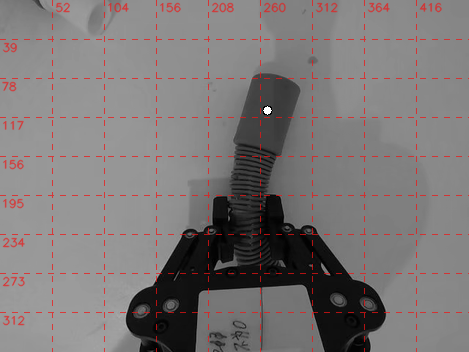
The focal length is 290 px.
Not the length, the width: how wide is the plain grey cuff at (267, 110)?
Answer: 0.025 m
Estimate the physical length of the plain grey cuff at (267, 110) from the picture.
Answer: 0.038 m
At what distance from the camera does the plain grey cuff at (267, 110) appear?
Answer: 0.144 m
